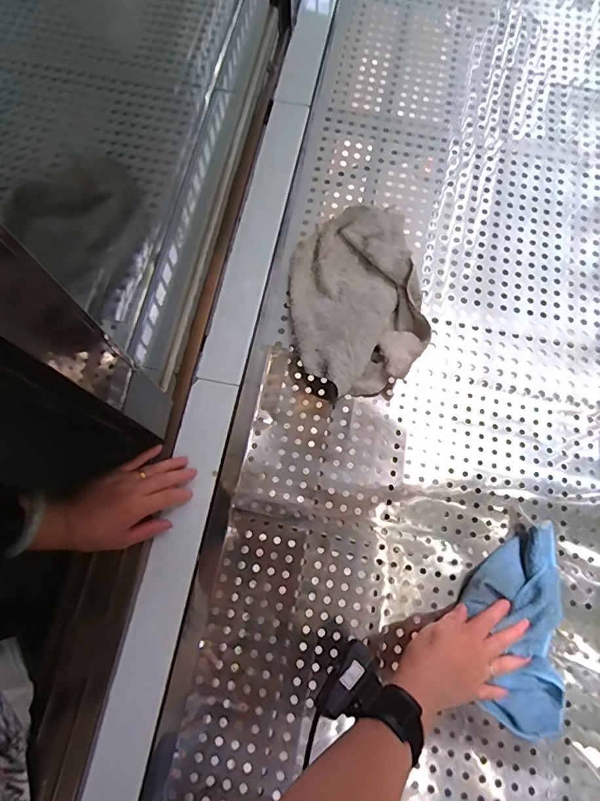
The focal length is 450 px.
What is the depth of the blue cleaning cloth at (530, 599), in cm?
51.2
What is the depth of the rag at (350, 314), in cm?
60.9
